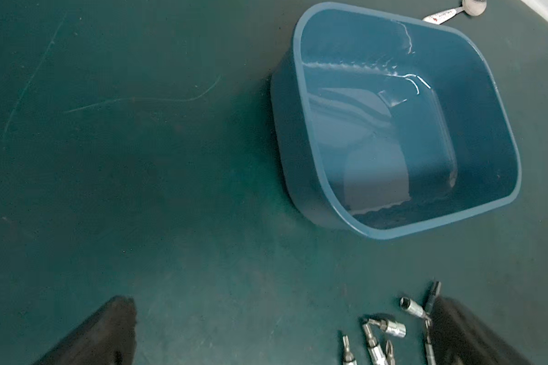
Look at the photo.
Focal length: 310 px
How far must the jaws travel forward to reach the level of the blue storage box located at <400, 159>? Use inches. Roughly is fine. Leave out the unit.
8
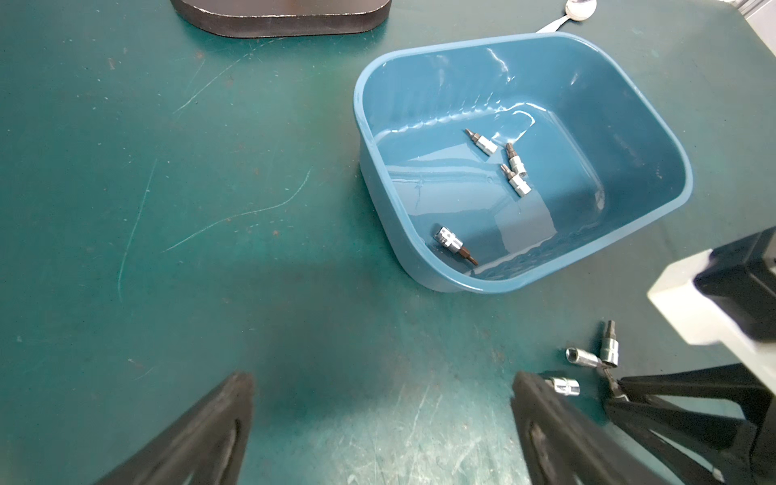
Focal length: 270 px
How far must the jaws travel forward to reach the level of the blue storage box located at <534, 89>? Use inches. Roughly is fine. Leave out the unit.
9
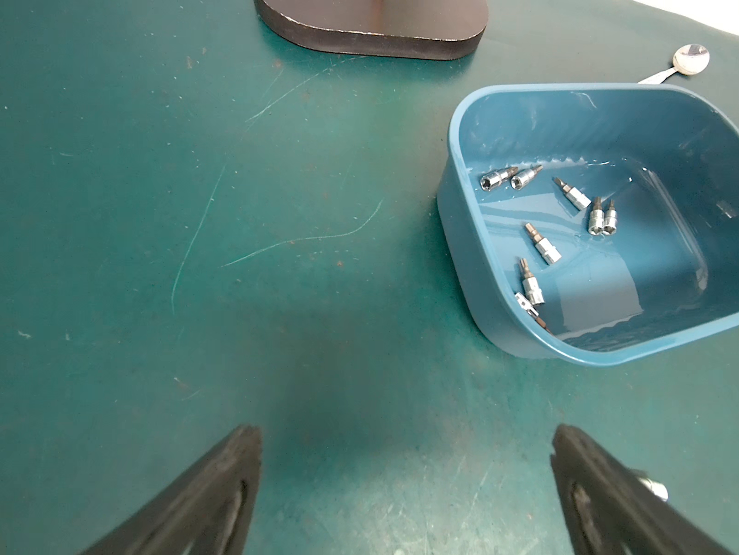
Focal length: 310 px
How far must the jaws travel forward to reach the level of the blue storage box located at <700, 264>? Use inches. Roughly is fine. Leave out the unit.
7
